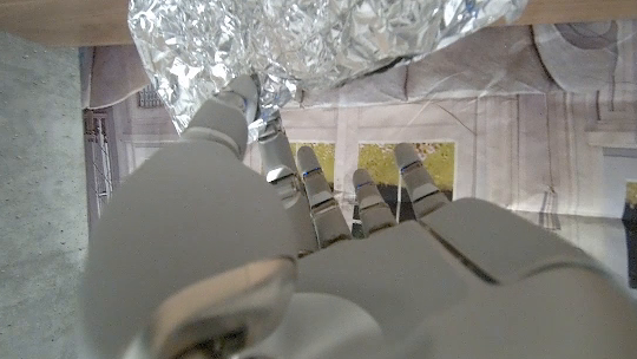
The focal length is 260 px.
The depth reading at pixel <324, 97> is 18.9 in.
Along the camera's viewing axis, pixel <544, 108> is 14.9 in out.
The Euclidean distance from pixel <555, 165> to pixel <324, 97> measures 13.5 in.
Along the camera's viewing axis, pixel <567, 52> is 15.1 in out.
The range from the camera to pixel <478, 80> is 15.9 in.
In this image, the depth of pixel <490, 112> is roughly 15.5 in.
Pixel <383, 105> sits 17.6 in from the camera.
